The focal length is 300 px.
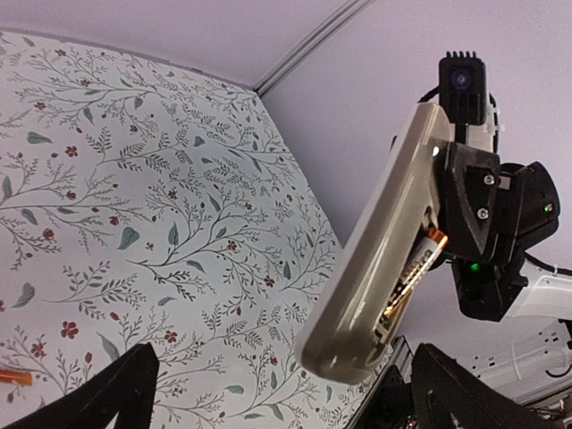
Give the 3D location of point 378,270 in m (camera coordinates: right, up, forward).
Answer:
(0.033, -0.021, 0.100)

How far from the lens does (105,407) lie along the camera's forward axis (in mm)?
60

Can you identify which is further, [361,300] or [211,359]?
[211,359]

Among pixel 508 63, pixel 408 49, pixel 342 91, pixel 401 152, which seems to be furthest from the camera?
pixel 342 91

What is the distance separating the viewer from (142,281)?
28.9 centimetres

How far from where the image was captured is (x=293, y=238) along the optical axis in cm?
53.2

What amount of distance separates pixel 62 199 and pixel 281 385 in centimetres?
33.4

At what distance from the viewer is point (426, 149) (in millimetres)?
117

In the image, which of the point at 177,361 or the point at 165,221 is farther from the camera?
the point at 165,221

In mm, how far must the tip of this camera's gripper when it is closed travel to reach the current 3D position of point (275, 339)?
311

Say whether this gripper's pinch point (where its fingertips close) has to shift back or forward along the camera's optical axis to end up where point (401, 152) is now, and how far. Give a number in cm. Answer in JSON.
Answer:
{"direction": "forward", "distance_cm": 2.5}

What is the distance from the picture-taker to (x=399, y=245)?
0.105m

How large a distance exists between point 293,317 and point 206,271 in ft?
0.501

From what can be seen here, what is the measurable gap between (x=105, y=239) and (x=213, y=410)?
0.209m

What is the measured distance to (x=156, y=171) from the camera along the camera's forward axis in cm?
38.0

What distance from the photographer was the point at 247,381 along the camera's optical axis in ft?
1.027

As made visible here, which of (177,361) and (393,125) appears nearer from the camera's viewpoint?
(177,361)

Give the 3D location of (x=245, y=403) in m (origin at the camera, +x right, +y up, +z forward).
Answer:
(-0.043, -0.216, 0.293)

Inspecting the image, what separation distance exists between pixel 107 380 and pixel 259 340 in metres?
0.317

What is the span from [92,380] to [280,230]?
0.454m

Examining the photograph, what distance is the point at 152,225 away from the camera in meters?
0.334

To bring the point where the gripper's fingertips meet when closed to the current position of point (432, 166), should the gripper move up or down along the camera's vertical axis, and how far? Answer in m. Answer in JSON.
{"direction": "up", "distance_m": 0.071}

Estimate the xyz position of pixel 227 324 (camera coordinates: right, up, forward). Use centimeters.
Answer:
(-6.6, -13.5, 33.9)

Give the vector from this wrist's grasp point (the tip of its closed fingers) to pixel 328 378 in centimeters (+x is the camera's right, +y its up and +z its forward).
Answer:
(1.5, -0.5, 0.1)

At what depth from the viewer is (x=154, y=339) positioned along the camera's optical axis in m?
0.264

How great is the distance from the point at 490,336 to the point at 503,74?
1.874ft

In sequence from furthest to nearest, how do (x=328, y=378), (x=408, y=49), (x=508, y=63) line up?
1. (x=408, y=49)
2. (x=508, y=63)
3. (x=328, y=378)
